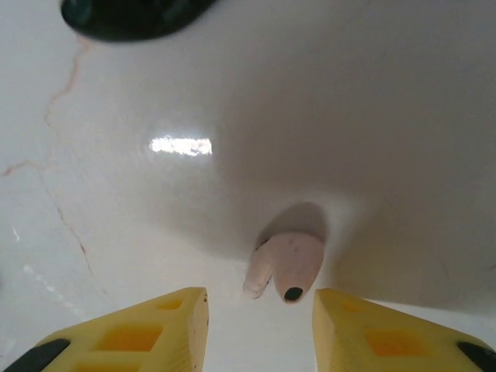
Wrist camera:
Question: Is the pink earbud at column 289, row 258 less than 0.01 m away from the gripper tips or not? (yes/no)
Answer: No

